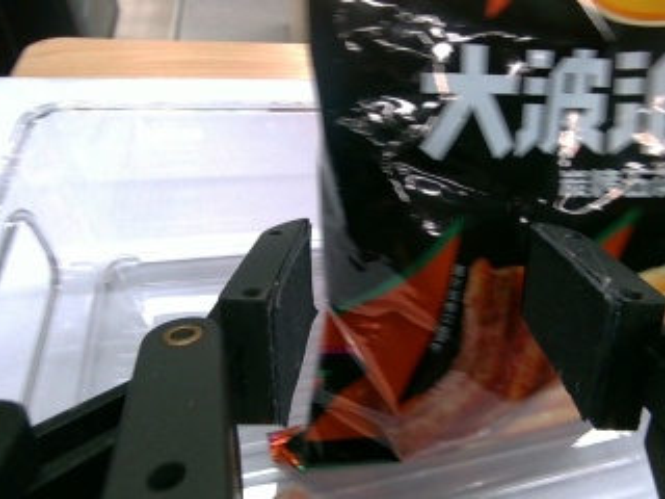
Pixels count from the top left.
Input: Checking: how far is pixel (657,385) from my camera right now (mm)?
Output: Its depth is about 65 mm.
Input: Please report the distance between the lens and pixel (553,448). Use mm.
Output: I'd estimate 170 mm.
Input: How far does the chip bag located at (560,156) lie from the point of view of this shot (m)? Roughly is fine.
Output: 0.10 m, roughly.
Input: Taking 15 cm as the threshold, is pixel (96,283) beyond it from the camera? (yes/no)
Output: yes
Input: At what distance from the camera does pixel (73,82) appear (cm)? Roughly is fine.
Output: Close to 31 cm.
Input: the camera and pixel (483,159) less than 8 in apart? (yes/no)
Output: yes
